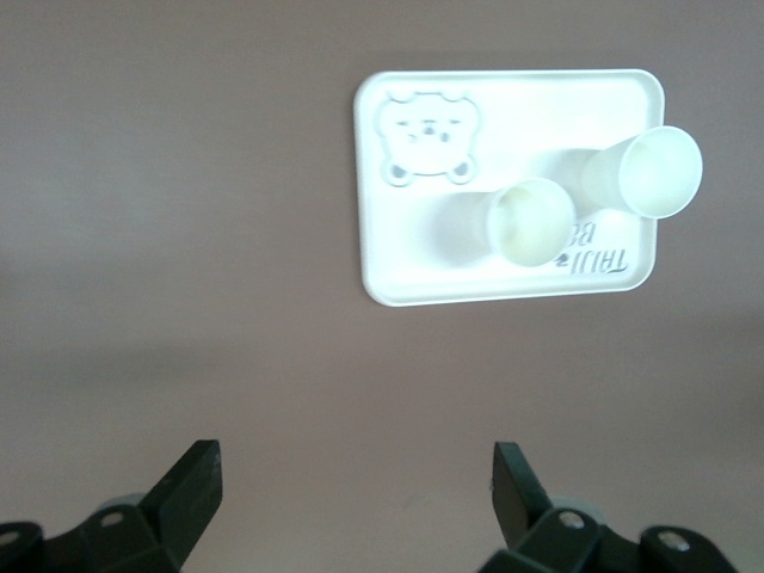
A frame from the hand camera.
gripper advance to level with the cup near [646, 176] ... 291 millimetres
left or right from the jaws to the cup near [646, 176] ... right
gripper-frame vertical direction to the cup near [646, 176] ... up
